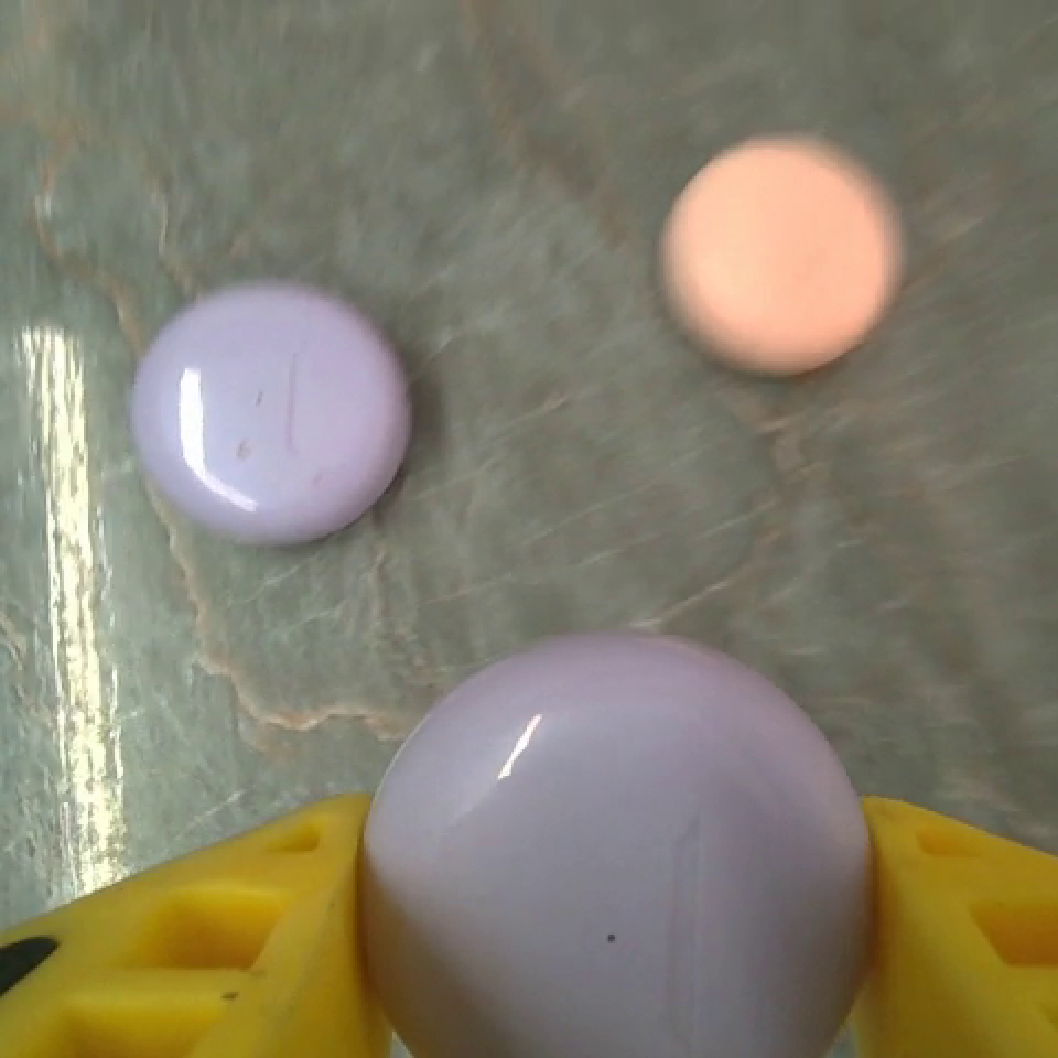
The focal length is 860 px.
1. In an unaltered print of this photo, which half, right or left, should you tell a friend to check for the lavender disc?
left
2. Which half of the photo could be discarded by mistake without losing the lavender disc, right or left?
right
